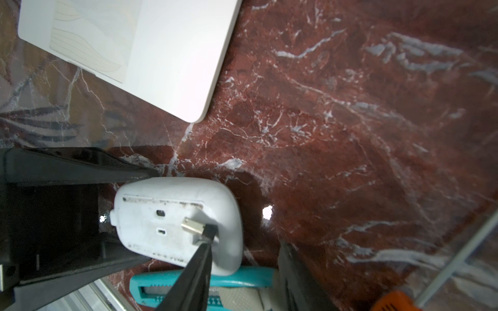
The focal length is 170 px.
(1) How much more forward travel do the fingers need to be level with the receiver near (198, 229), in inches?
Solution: 0.3 in
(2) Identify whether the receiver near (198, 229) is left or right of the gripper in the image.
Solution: left
